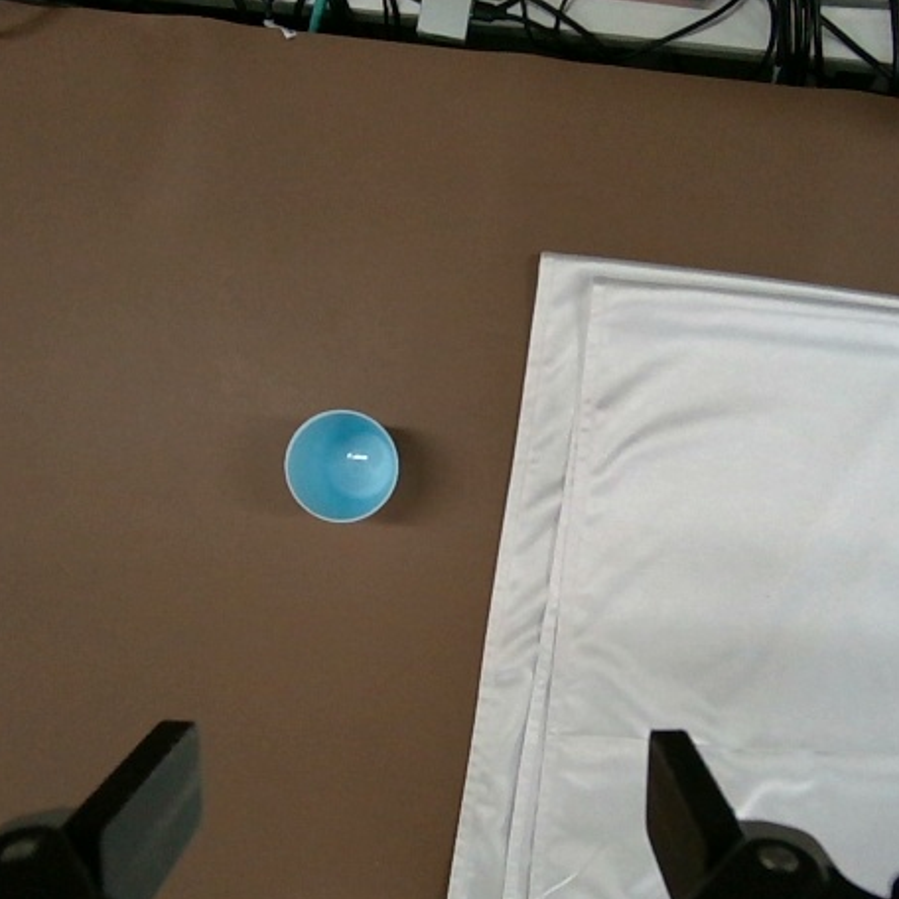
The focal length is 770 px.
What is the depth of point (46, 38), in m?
0.595
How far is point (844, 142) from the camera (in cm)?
58.9
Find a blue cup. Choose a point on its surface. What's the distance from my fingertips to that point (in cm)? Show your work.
Where the fingertips would meet: pixel (425, 764), depth: about 16.4 cm
Blue cup: pixel (342, 456), depth: about 58.1 cm
Ahead = object depth - fingertip depth = 58.1 - 16.4 = 41.7 cm
Right of the fingertips: about -8.9 cm
Down from the fingertips: about -7.7 cm
Straight-line distance = sqrt(ahead^2 + right^2 + down^2) = sqrt(41.7^2 + (-8.9)^2 + (-7.7)^2) = 43.3 cm
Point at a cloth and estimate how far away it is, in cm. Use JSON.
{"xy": [803, 531], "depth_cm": 59.2}
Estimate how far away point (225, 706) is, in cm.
59.8
